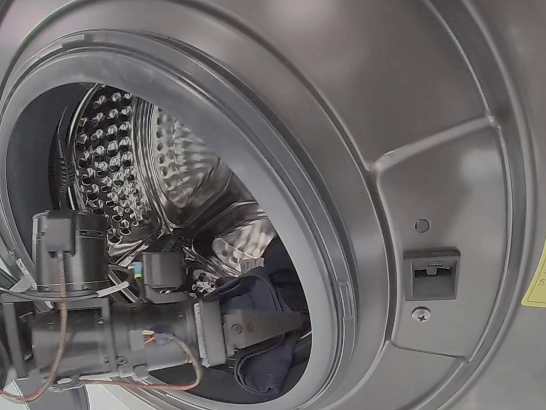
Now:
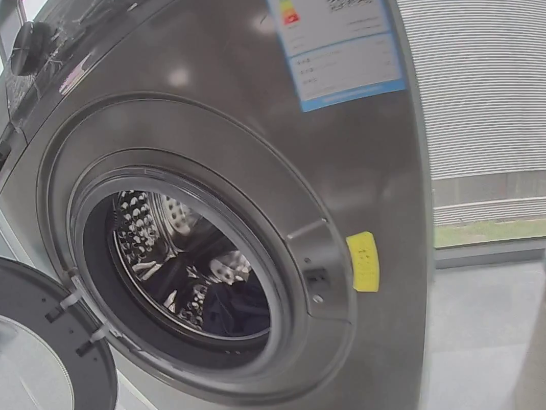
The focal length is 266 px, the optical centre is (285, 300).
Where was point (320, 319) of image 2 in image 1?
[407, 350]
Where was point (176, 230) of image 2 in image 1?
[169, 198]
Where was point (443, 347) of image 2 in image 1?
hidden
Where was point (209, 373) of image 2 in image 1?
[203, 402]
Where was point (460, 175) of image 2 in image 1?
hidden
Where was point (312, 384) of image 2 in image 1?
out of view
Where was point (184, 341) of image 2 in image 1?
hidden
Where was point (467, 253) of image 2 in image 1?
hidden
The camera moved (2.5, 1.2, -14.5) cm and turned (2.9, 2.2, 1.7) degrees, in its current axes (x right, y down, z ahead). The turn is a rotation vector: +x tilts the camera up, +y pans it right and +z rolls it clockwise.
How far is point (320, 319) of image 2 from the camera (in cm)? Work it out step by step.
Match in image 1: (407, 350)
Lens distortion: too large to triangulate
Depth by eye ≈ 27.3 cm
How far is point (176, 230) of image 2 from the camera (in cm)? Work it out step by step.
Match in image 1: (169, 198)
Lens distortion: too large to triangulate
Depth by eye ≈ 61.3 cm
